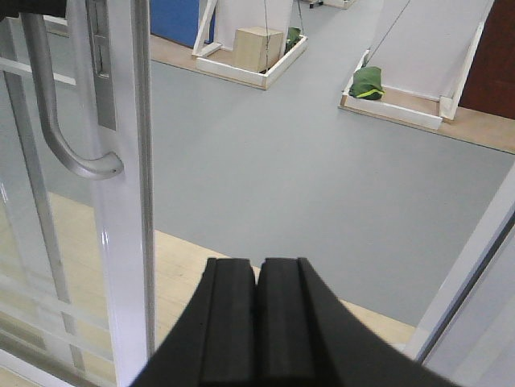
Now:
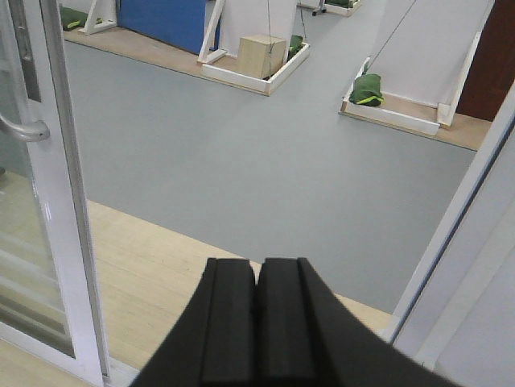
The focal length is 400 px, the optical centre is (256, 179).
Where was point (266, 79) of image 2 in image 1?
[263, 72]
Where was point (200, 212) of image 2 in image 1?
[195, 213]
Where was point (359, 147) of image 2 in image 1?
[360, 142]
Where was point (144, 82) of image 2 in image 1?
hidden
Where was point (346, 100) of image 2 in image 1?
[346, 93]
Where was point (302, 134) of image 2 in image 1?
[301, 129]
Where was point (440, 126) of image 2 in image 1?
[443, 120]
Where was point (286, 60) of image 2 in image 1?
[283, 52]
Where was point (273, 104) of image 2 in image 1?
[270, 98]
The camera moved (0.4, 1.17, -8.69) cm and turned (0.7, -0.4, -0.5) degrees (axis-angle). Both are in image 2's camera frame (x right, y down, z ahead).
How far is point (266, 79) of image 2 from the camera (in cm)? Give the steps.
Same point in image 1: (263, 72)
Lens distortion: small
Without the rotation = (263, 72) rotated by (-0.7, 0.4, 0.5) degrees = (267, 77)
Shift in y = 77 − 79 = -2 px, too small to triangulate
Estimated depth ≈ 290.1 cm
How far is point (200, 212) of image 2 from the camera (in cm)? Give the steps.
Same point in image 1: (195, 213)
Lens distortion: small
Without the rotation = (195, 213) rotated by (-0.7, 0.4, 0.5) degrees = (197, 217)
Shift in y = 217 − 212 = 5 px, too small to triangulate
Estimated depth ≈ 167.7 cm
